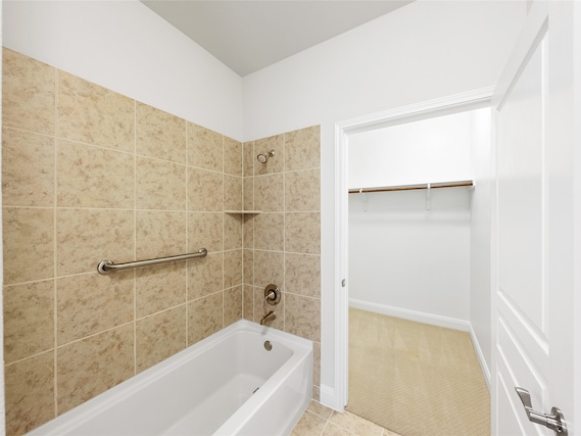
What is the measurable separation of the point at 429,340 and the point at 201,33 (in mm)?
3256

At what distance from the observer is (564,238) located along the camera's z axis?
455 millimetres

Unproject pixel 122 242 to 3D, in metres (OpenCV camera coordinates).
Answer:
(-0.89, 0.13, 1.22)

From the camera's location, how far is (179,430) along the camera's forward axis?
4.43 feet

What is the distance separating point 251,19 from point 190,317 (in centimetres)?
193

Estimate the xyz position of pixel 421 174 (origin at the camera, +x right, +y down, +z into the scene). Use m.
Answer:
(1.50, -0.50, 2.63)

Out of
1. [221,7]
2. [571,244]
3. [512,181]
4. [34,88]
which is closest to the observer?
[571,244]

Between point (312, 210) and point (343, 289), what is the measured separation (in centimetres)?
57

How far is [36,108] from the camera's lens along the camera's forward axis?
37.7 inches

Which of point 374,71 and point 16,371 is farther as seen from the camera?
point 374,71

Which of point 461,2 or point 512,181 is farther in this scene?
point 461,2

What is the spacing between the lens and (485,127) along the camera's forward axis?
6.01ft

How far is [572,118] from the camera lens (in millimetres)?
426

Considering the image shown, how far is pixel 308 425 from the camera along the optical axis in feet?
4.65

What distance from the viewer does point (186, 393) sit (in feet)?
4.75

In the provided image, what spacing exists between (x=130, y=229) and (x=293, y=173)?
42.2 inches

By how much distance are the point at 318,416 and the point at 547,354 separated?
4.60ft

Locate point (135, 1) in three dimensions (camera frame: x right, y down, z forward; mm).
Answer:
(-859, -1201, 1279)

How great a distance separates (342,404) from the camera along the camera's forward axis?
4.98 feet

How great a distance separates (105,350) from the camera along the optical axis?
1161 millimetres

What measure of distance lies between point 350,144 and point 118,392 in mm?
3218

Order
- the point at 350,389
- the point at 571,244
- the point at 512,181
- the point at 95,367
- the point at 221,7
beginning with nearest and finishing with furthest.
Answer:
the point at 571,244
the point at 512,181
the point at 95,367
the point at 221,7
the point at 350,389

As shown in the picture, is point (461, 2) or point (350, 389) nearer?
point (461, 2)
